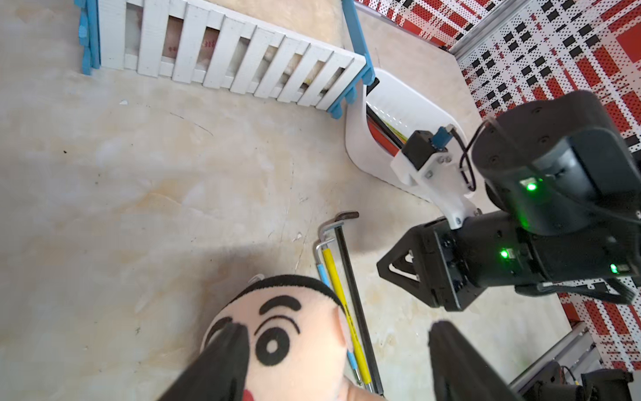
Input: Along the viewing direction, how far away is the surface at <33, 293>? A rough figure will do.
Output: 225 mm.
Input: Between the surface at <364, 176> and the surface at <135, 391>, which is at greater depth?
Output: The surface at <364, 176>.
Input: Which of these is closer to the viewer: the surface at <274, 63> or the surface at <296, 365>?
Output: The surface at <296, 365>.
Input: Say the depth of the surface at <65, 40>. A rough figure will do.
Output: 287 mm.
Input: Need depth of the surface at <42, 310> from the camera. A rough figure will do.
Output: 225 mm.
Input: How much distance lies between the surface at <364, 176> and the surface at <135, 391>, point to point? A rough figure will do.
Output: 338 mm.
